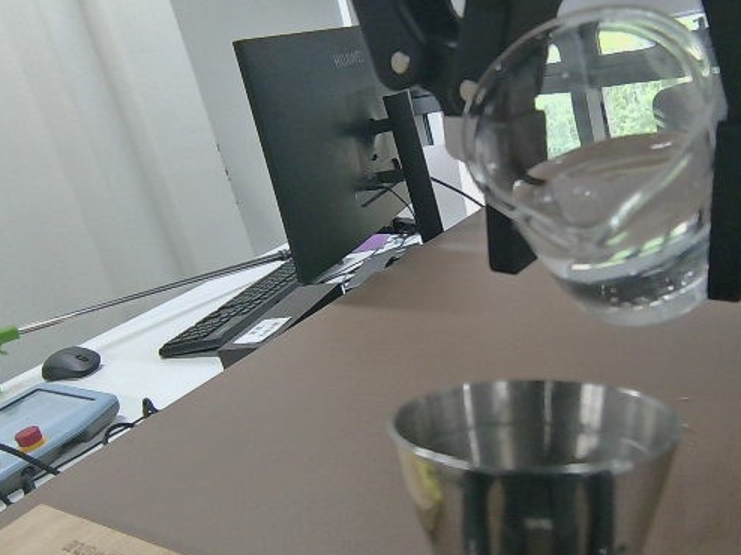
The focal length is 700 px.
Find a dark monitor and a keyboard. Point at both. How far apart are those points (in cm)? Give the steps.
Dark monitor: pixel (338, 135), depth ≈ 104.1 cm
Keyboard: pixel (237, 314), depth ≈ 122.0 cm
Offset across the image ≈ 34.4 cm
Depth offset = 122.0 - 104.1 = 17.9 cm
Straight-line distance = √(offset across the image² + depth offset²) = √(34.4² + 17.9²) = 38.8 cm
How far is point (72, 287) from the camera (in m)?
2.57
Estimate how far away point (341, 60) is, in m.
1.07
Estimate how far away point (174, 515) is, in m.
0.54
